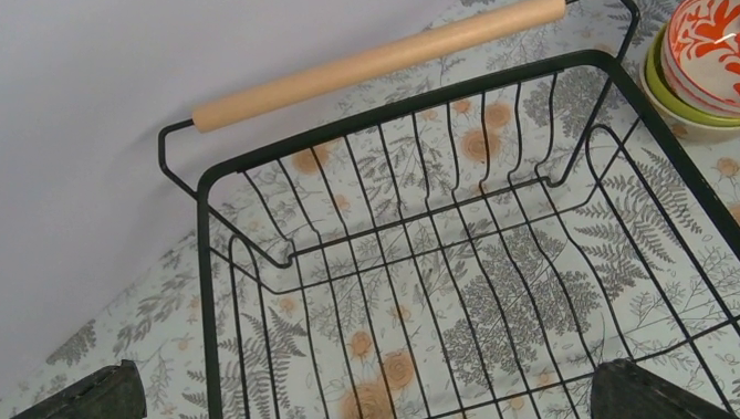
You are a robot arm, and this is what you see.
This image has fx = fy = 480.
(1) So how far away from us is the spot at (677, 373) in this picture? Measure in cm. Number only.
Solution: 37.5
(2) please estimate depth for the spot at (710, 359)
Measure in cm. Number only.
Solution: 37.6
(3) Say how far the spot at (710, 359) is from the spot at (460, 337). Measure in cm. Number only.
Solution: 19.1
